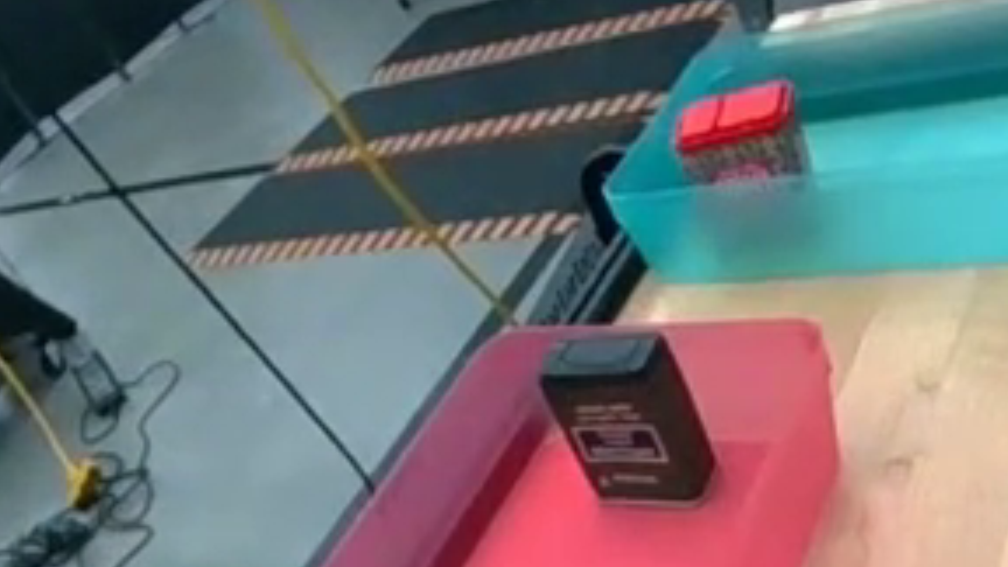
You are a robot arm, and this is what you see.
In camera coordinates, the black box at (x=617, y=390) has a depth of 0.500 m.
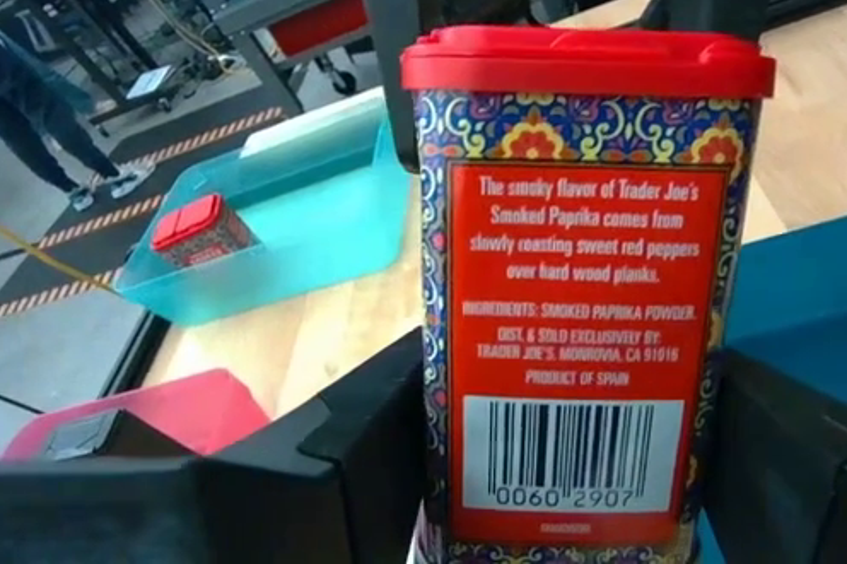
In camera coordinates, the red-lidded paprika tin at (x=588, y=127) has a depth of 0.066 m.
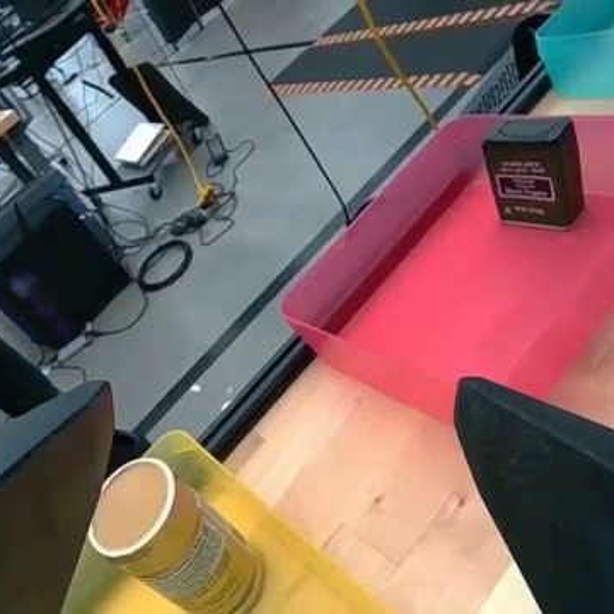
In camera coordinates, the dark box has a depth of 0.398 m.
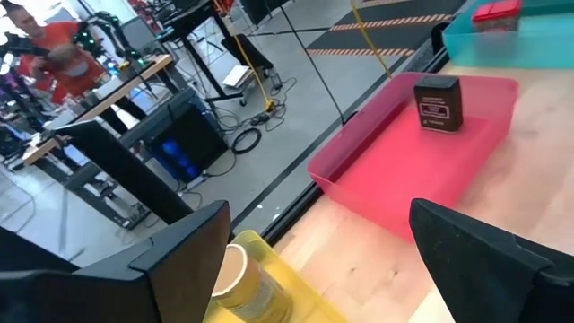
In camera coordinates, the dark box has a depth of 0.409 m.
